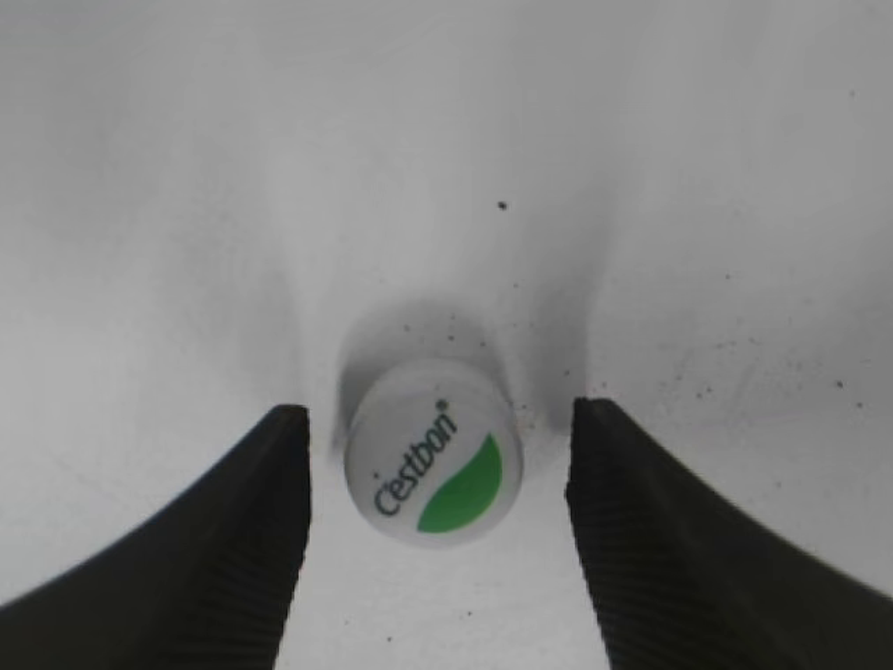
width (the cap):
0.03 metres
